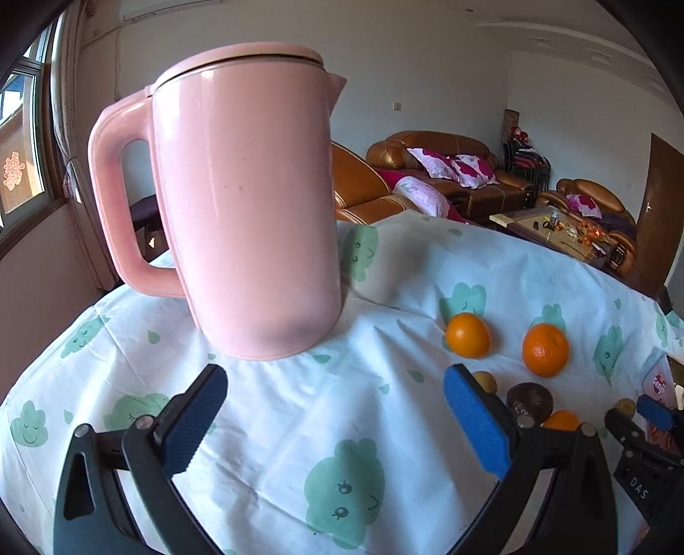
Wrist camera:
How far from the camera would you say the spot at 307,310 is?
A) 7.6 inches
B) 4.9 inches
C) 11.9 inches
A
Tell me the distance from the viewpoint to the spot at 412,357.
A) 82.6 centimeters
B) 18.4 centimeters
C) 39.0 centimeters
B
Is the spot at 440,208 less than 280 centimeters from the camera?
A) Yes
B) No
A
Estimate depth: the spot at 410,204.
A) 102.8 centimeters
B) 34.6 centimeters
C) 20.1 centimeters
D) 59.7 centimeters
A
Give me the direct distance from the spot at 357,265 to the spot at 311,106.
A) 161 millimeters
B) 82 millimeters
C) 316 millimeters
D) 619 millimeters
A
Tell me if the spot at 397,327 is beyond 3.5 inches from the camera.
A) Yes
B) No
A
